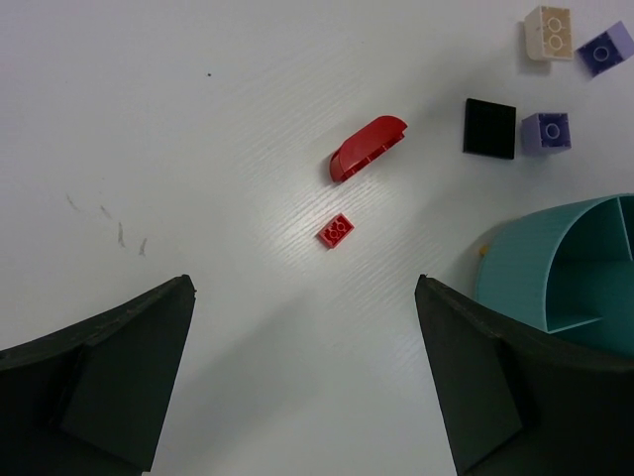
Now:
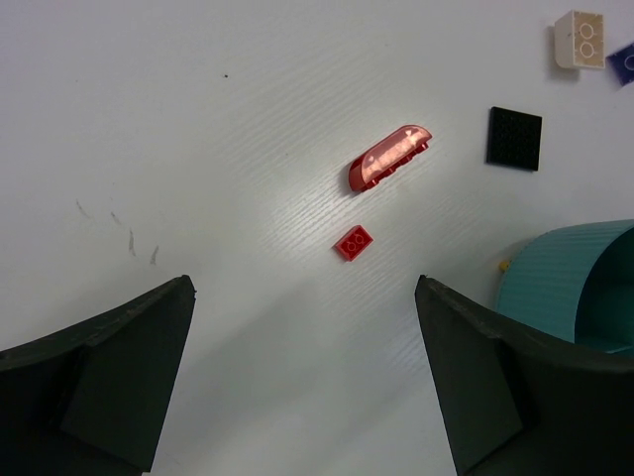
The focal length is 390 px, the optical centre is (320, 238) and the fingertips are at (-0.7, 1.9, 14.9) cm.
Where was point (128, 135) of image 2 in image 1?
[117, 131]
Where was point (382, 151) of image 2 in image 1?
[360, 141]
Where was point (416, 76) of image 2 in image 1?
[391, 71]
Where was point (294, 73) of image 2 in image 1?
[274, 71]
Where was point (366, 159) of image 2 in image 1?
[344, 149]
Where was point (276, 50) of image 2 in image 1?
[257, 49]
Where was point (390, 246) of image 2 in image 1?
[372, 234]
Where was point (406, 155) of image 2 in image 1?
[383, 145]
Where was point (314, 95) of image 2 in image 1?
[294, 91]
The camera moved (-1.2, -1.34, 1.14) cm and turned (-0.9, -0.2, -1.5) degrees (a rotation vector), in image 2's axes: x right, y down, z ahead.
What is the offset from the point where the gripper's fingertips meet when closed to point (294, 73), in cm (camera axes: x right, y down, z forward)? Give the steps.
In image 1: (274, 71)
Lens distortion: small, but the point shifts too little to triangulate reliably
Depth by eye ~ 29.3 cm
Right of the camera = (x - centre x) * depth / focal length = (294 - 320) * 29.3 / 390 = -2.0 cm
Down from the camera = (y - centre y) * depth / focal length = (73 - 238) * 29.3 / 390 = -12.4 cm
From the fingertips = (right, down, depth) - fingertips = (-2.0, -12.4, 29.3) - (-0.7, 1.9, 14.9) = (-1.3, -14.3, 14.4) cm
Between the fingers? no
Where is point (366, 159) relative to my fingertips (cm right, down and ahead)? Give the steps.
In image 1: (344, 149)
Lens distortion: small
Corrected for the turn = (344, 149) rotated by (0.9, 0.2, 1.5) degrees = (348, 143)
Disparity in x = 348 - 366 = -18 px
Pixels from centre = 348 - 320 = 28 px
Depth = (focal length * move right - pixels from centre * move ahead) / disparity = (390 * (-1.2) - 28 * 1.14) / (-18) = (-468 - 31.92) / (-18) = -499.92 / (-18) = 27.8 cm
Right of the camera = (x - centre x) * depth / focal length = (366 - 320) * 27.8 / 390 = 3.3 cm
Down from the camera = (y - centre y) * depth / focal length = (159 - 238) * 27.8 / 390 = -5.6 cm
From the fingertips = (right, down, depth) - fingertips = (3.3, -5.6, 27.8) - (-0.7, 1.9, 14.9) = (4.0, -7.5, 12.9) cm
Between the fingers? no
